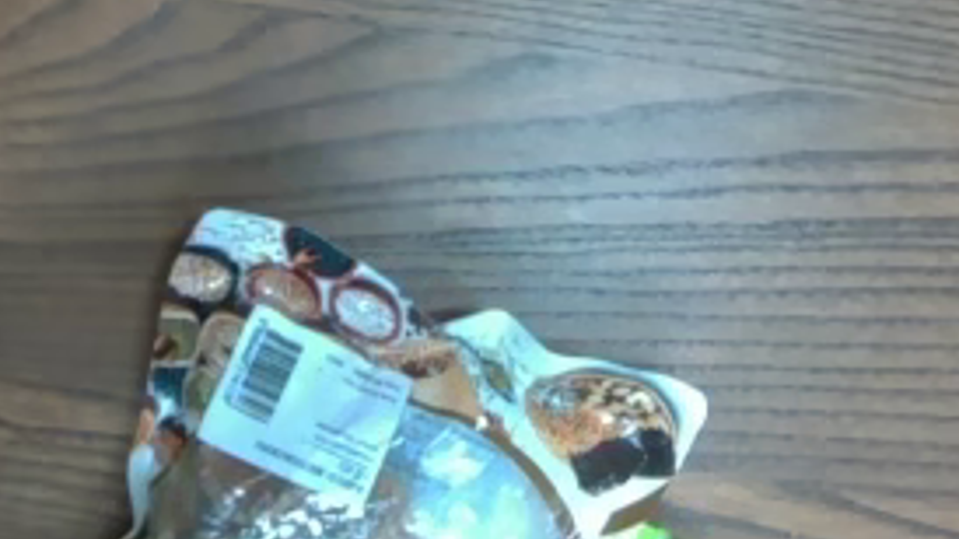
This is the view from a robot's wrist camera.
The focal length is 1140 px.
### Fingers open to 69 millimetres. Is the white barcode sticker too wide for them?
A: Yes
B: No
B

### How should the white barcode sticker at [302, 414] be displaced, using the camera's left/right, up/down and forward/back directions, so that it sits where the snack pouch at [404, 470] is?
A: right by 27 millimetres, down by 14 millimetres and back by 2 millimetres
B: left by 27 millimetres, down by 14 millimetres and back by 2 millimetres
A

